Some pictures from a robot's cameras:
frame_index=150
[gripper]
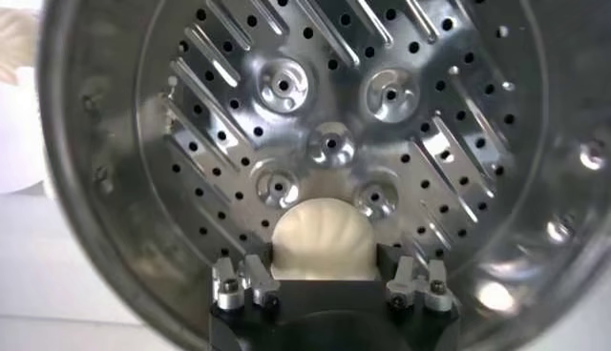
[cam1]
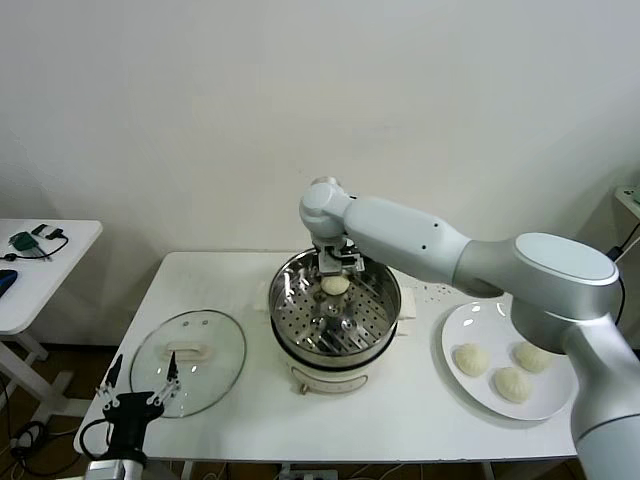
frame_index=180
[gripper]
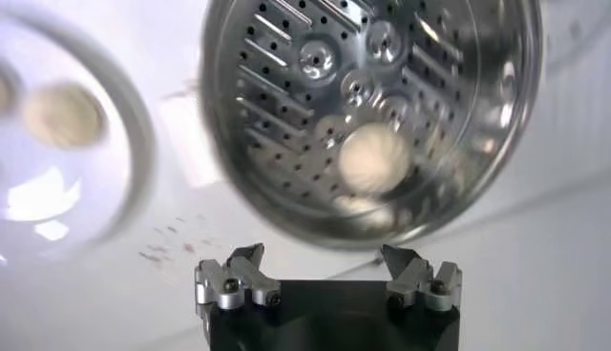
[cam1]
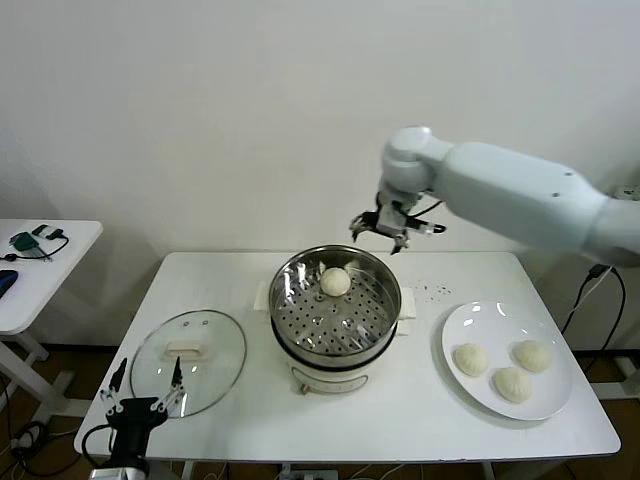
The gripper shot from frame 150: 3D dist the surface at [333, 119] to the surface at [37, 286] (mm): 528
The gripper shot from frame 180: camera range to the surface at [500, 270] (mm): 421
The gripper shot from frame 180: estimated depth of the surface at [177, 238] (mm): 465
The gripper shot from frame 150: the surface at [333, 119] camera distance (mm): 207
